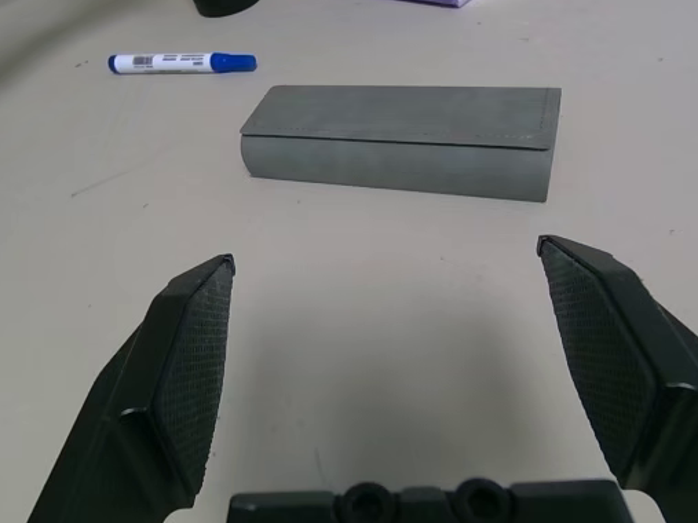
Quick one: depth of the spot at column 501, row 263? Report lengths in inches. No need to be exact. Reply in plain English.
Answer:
The z-distance from the camera to the spot at column 501, row 263 is 9 inches.
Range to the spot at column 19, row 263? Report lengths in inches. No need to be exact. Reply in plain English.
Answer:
Measured from the camera, the spot at column 19, row 263 is 11 inches away.
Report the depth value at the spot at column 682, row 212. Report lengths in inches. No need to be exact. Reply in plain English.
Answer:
In this image, the depth of the spot at column 682, row 212 is roughly 9 inches.
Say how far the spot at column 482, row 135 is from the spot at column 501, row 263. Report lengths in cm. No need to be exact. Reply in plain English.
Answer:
The Euclidean distance from the spot at column 482, row 135 to the spot at column 501, row 263 measures 6 centimetres.
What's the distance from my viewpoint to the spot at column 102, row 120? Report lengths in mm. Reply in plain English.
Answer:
From the lens, the spot at column 102, row 120 is about 373 millimetres away.
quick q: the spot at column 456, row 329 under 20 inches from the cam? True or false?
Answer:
true
